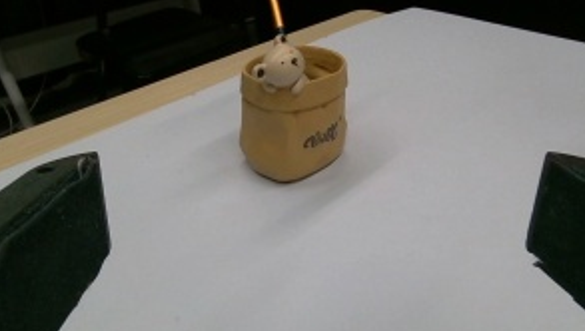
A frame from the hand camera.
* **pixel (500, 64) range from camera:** 482mm
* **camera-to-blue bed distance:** not found
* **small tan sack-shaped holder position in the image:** (294, 114)
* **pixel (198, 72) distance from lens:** 549mm
